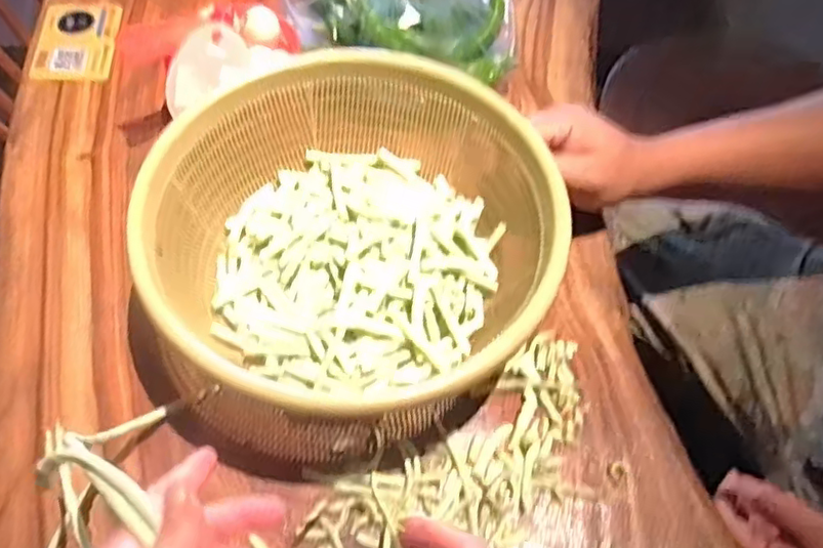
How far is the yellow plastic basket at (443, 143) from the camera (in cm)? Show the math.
Opposite edges: (125, 237), (572, 237)
Real size ≈ 36.6 cm
Size in pixels = 572 - 125 = 447 px
Focal length ≈ 640 px
Depth = focal length * real size / size in pixels = 640 * 36.6 / 447 = 52.4 cm
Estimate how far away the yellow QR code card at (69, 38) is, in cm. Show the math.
Opposite edges: (29, 77), (121, 7)
Real size ≈ 13.2 cm
Size in pixels = sqrt((121 - 29)^2 + (77 - 7)^2) = 116 px
Depth = focal length * real size / size in pixels = 640 * 13.2 / 116 = 72.8 cm
